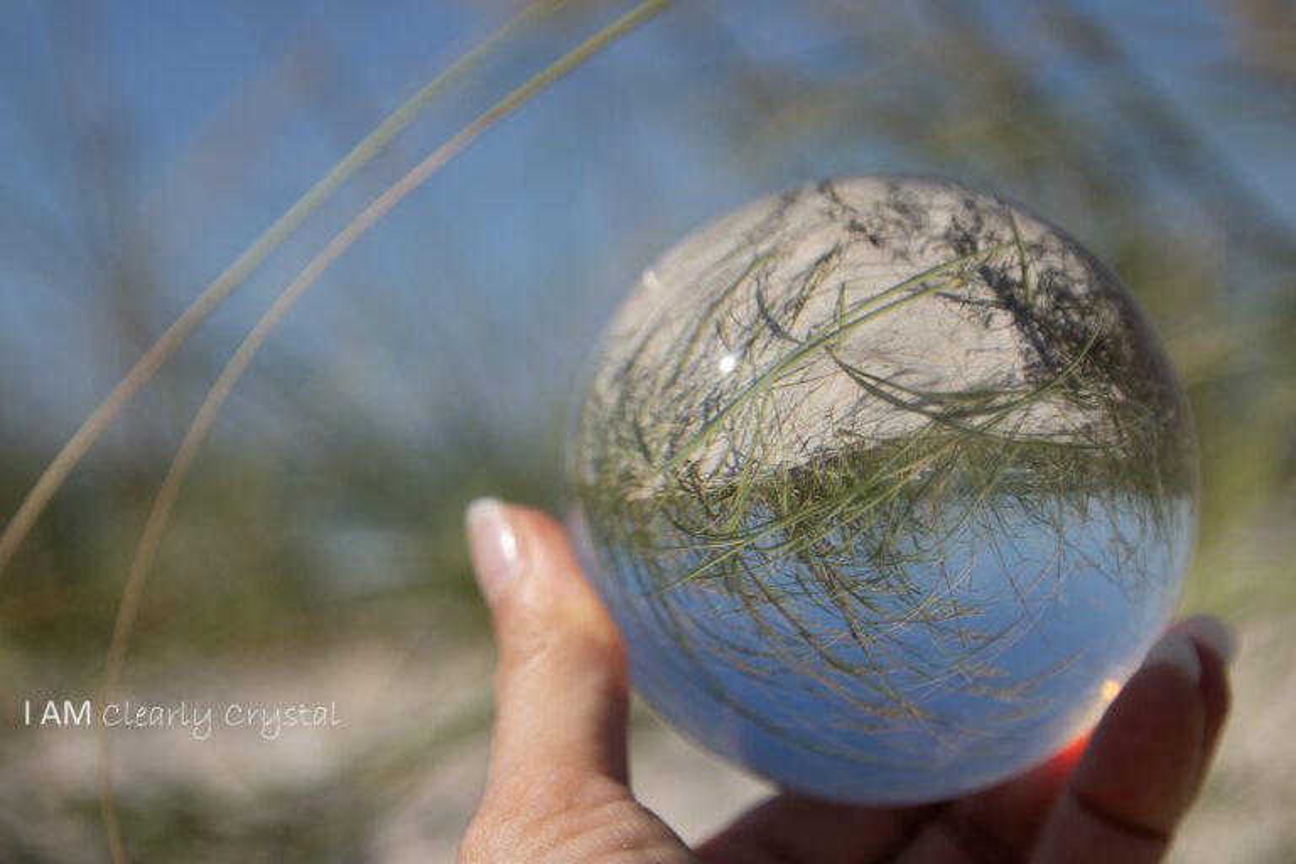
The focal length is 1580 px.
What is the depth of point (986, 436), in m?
0.192
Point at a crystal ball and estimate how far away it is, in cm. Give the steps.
Location: (881, 486)
Opposite edges: (704, 228), (1058, 745)
Size in pixels = √((1058 - 704)² + (745 - 228)²) = 627 px
True size ≈ 8.0 cm
Distance from the camera = focal length · true size / size in pixels = 1580 · 8.0 / 627 = 20.2 cm
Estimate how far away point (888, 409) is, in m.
0.192
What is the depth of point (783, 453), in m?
0.194
